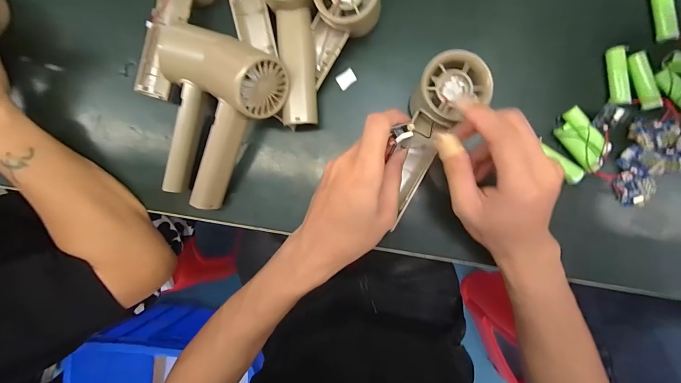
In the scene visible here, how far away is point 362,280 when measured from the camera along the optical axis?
497 mm

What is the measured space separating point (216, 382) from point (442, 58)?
36.3cm

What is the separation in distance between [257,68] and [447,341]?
1.460ft

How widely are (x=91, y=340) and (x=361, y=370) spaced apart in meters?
0.782

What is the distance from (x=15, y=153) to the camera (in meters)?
0.305

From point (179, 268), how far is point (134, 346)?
40.2cm

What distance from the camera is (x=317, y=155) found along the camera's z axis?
32.7 centimetres

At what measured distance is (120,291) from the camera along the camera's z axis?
30.5 centimetres

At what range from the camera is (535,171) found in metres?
0.211

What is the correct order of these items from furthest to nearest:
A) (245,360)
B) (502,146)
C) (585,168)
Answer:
(245,360)
(585,168)
(502,146)

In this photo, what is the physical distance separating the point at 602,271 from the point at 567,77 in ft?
0.748

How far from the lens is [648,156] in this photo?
0.288 meters

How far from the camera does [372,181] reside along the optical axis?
236 mm

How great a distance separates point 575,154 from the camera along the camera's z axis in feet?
0.975

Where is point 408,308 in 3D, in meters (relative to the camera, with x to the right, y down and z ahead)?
(0.102, 0.178, 0.490)

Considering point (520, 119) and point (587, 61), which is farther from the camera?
point (587, 61)

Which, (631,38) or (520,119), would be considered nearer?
(520,119)

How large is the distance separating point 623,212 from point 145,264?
497 millimetres

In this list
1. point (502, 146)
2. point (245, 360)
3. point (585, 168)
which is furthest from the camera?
point (245, 360)

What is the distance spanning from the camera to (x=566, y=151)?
302mm

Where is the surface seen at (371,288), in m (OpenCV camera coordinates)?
(0.048, 0.150, 0.501)

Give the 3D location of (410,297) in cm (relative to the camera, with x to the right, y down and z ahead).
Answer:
(10.8, 16.3, 49.7)
